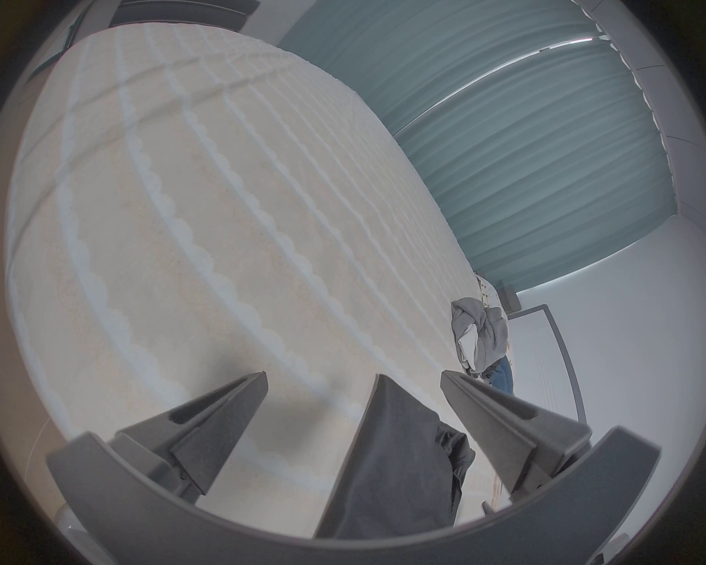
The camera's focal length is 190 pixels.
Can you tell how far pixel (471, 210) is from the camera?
Approx. 128.7 cm.

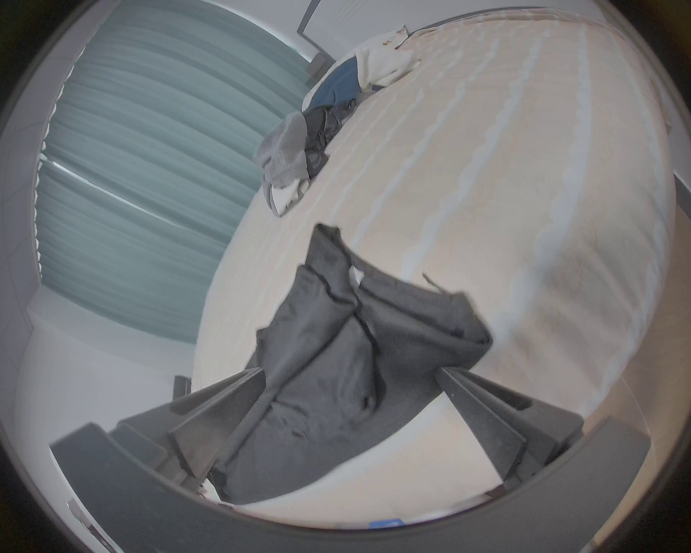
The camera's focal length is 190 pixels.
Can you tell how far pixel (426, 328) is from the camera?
Approx. 10.3 cm.

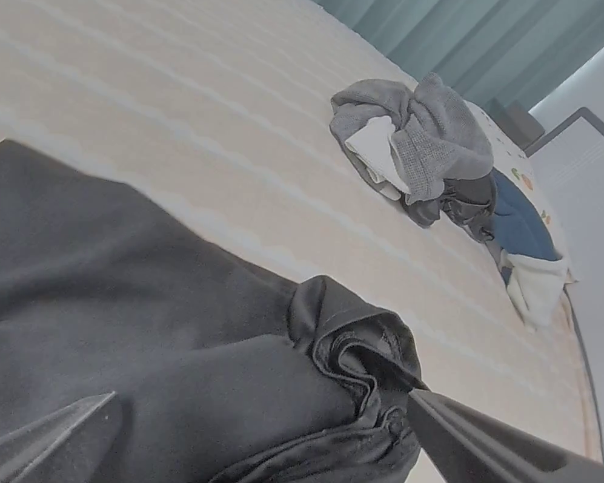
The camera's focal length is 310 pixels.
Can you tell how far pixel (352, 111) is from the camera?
Approx. 41.0 cm.

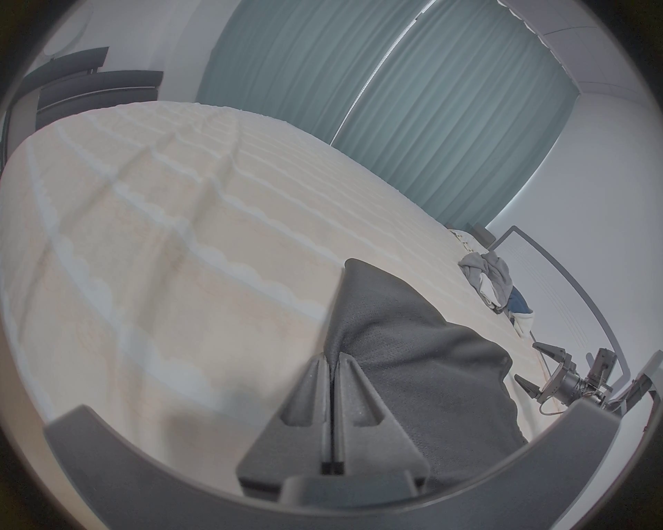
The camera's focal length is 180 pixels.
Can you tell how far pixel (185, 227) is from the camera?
Approx. 11.4 cm.

